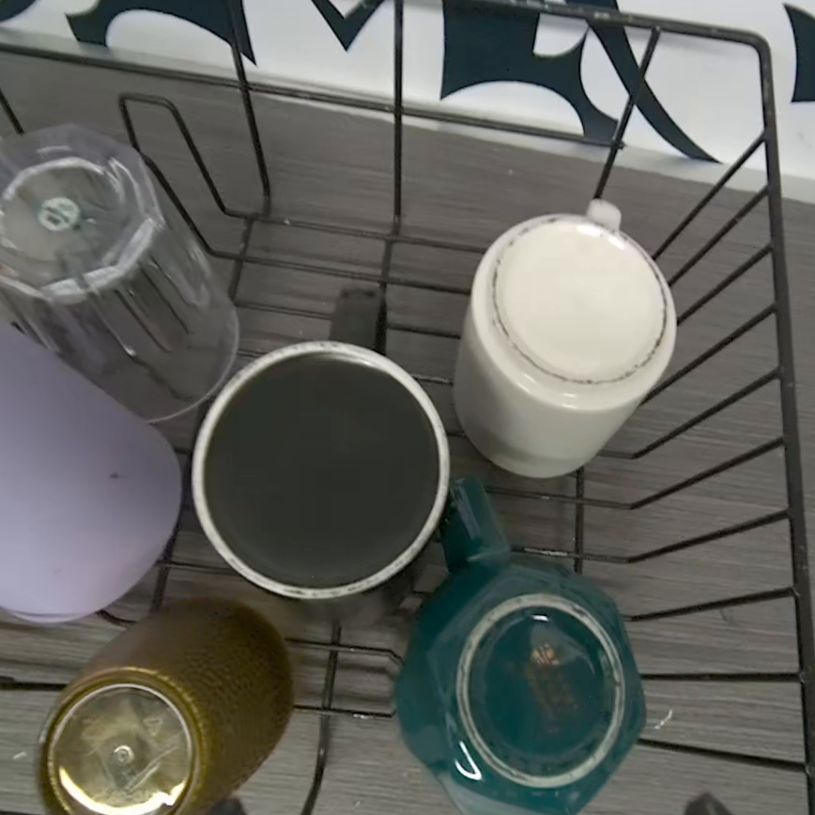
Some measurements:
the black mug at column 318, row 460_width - 7.8 centimeters.
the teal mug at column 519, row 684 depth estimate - 17.1 centimeters.
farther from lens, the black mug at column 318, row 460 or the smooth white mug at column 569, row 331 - The smooth white mug.
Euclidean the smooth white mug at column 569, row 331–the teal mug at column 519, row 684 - 12.6 centimeters.
